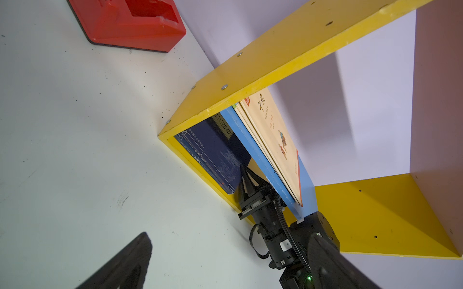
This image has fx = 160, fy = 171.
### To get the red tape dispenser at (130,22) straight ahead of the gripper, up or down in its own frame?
up

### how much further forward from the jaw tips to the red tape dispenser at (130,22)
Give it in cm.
21.7 centimetres

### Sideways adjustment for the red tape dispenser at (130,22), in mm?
140 millimetres to the left

